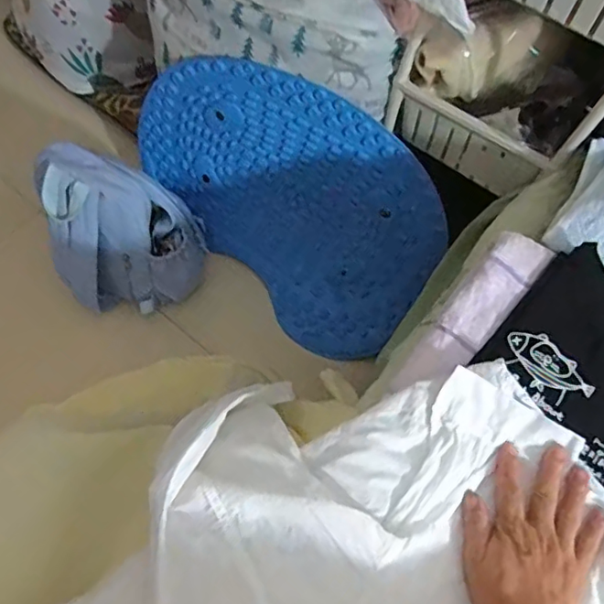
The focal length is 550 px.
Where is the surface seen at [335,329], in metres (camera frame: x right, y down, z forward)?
(0.065, 0.054, 1.070)

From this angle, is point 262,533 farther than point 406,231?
No

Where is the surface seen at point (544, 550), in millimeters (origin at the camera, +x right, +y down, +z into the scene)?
(202, 207, 455)

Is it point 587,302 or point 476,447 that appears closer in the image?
point 476,447

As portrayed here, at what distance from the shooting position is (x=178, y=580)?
382mm

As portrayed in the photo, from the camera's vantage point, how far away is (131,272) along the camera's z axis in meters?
0.98

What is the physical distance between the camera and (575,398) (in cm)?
53.0

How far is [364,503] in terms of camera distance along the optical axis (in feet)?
1.50

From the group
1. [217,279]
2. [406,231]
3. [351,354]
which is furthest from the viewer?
[217,279]

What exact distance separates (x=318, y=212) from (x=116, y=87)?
68.8 centimetres

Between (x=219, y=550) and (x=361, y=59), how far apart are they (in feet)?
2.13

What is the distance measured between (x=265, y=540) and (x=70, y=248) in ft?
2.21

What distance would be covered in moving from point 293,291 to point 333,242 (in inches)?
5.58

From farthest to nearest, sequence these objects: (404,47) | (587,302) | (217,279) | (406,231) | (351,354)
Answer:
1. (217,279)
2. (351,354)
3. (406,231)
4. (404,47)
5. (587,302)

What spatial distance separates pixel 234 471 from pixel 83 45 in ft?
3.78

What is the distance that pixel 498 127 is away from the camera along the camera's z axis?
777 mm

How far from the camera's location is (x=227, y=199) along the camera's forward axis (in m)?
1.10

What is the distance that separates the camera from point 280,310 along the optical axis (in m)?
1.12

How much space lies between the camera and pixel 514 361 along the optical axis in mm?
544

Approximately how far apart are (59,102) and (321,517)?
4.993ft

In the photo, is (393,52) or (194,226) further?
(194,226)

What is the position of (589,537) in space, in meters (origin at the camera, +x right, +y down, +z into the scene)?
(0.248, 0.203, 0.472)

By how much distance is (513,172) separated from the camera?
0.79m
